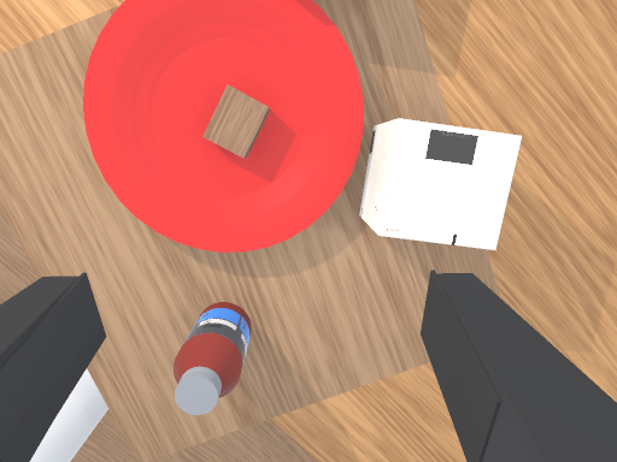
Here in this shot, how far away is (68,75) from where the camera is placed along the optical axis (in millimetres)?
337

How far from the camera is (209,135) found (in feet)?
1.075

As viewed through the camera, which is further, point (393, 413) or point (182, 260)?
point (393, 413)

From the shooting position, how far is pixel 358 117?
32.8 cm

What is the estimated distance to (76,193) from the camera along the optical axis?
1.171 feet

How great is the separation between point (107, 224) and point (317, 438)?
0.296m

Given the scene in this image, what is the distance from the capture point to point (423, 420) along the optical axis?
41.3 cm

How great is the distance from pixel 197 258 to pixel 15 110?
0.197 meters

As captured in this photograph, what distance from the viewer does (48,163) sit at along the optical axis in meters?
0.351

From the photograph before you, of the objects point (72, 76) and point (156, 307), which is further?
point (156, 307)

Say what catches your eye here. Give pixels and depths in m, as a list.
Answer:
- block [236, 122]: 0.326 m
- bottle [211, 357]: 0.296 m
- box [439, 183]: 0.274 m
- plate [177, 93]: 0.339 m

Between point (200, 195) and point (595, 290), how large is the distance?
38.7 centimetres

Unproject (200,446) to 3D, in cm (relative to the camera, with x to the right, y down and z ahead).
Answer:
(-38.1, 76.4, 141.6)

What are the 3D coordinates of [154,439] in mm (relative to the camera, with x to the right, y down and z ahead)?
(-156, 213, 408)

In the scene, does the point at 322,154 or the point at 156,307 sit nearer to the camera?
the point at 322,154

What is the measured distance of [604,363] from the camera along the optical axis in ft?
1.333

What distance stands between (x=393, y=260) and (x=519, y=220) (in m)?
0.123

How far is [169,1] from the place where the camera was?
0.313 metres
